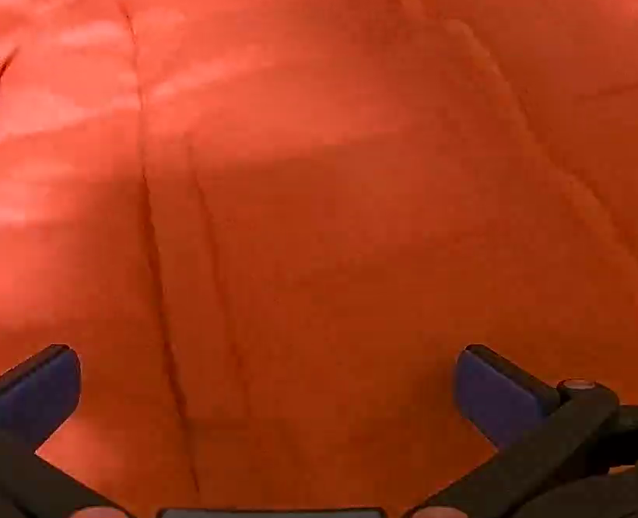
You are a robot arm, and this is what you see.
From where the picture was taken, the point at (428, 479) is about 14.6 centimeters away.
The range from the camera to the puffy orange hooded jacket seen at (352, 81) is 23.7 centimeters.
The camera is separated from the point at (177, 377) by 16.3 centimeters.
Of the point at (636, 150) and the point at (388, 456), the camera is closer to the point at (388, 456).
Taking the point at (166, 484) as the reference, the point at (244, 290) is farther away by 3.8 centimeters.
